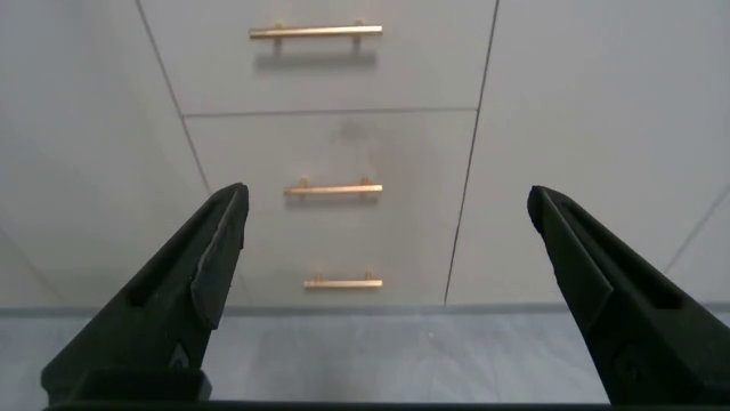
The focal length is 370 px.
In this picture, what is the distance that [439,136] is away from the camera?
1.827 ft

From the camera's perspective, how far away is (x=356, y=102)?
515 millimetres

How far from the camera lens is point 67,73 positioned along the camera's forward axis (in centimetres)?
47.7

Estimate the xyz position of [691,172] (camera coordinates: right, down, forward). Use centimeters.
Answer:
(54.6, -5.3, 61.2)

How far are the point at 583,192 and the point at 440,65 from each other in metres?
0.360

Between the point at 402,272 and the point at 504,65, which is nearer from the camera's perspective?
the point at 504,65

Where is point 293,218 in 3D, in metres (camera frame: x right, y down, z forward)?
(-0.123, 0.024, 0.666)

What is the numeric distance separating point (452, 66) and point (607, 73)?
0.212m

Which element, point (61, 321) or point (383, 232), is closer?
point (383, 232)

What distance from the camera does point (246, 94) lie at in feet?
1.642

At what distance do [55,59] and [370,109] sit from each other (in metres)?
0.403

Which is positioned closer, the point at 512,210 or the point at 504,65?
the point at 504,65

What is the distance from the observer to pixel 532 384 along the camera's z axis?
74.5cm

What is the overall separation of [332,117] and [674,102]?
48.6 cm

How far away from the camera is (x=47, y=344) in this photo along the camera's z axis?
0.879 m

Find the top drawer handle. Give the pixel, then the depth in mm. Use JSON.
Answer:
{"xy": [316, 32], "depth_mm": 433}

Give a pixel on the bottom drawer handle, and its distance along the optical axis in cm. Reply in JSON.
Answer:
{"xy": [342, 284], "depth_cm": 78.1}

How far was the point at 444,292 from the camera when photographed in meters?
0.841

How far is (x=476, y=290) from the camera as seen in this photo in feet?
2.742
